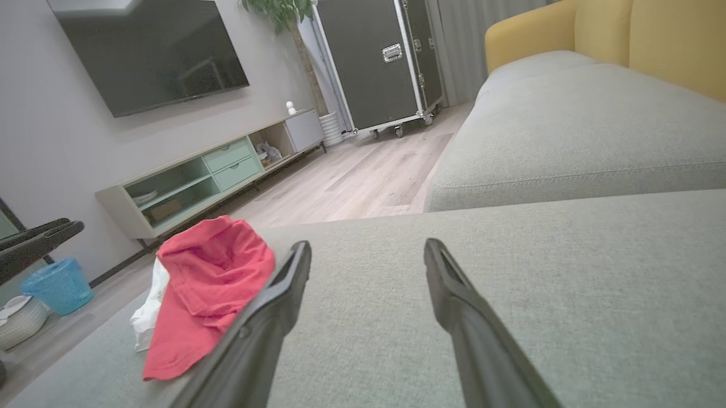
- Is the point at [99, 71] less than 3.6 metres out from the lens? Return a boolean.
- True
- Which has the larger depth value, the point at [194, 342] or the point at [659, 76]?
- Between the point at [194, 342] and the point at [659, 76], the greater distance from the camera belongs to the point at [659, 76].
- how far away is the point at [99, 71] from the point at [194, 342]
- The distance from the point at [194, 342] to the point at [99, 71] is 2.26 metres.
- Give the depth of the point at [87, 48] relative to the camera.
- The point at [87, 48] appears at a camera distance of 1.57 metres.
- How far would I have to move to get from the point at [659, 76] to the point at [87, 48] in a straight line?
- The actual distance between the point at [659, 76] and the point at [87, 48] is close to 2.75 metres.
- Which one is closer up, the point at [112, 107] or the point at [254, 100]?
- Comparing how far the point at [112, 107] and the point at [254, 100] are from the camera, the nearer is the point at [112, 107].
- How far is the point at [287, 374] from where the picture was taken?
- The point at [287, 374] is at a depth of 0.21 metres.
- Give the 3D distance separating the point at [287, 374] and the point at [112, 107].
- distance from the point at [287, 374] to the point at [112, 107] is roughly 2.29 metres
